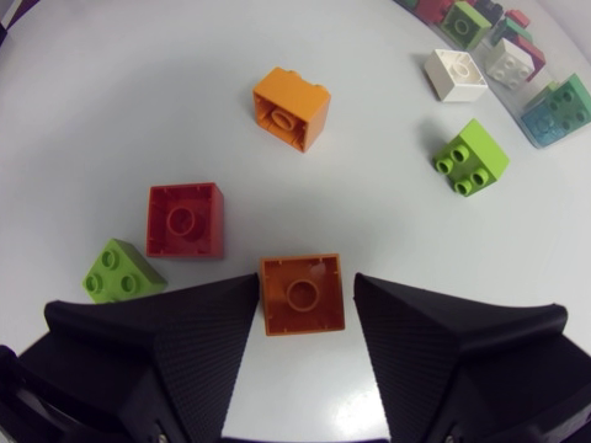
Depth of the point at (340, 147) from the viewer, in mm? It's 146 millimetres away.
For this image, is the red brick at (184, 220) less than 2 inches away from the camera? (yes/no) no
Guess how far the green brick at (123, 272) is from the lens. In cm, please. Depth: 11.1 centimetres.
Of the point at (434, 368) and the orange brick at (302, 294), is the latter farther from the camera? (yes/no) yes
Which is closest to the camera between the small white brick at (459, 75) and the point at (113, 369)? That's the point at (113, 369).
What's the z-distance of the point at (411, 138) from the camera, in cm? Depth: 14.9 centimetres.
